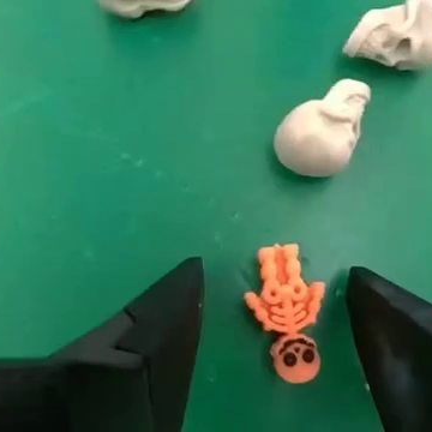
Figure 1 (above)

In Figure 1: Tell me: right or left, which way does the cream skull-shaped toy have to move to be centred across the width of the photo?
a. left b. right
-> a
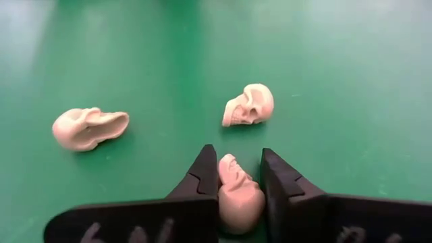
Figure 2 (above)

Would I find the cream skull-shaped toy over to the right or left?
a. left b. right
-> a
